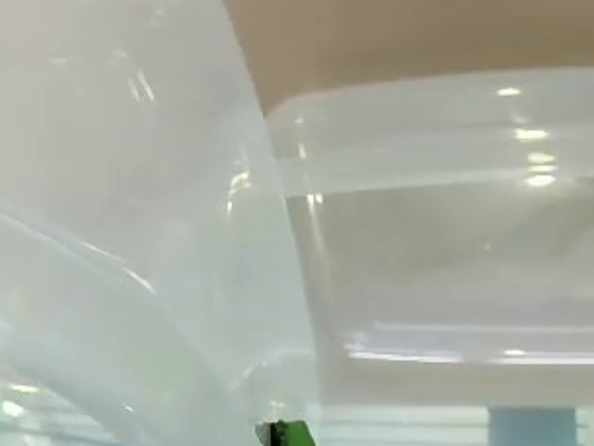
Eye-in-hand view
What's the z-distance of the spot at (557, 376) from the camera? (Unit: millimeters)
It's roughly 363 mm from the lens.

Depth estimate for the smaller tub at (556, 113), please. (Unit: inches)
It's about 10.8 in away.

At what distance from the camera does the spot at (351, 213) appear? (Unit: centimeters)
It's about 32.5 cm away.

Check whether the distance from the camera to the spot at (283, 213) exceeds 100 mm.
yes

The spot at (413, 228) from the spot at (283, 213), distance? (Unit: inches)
~2.4 in

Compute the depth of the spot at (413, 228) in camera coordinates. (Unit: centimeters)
It's 32.4 cm away.

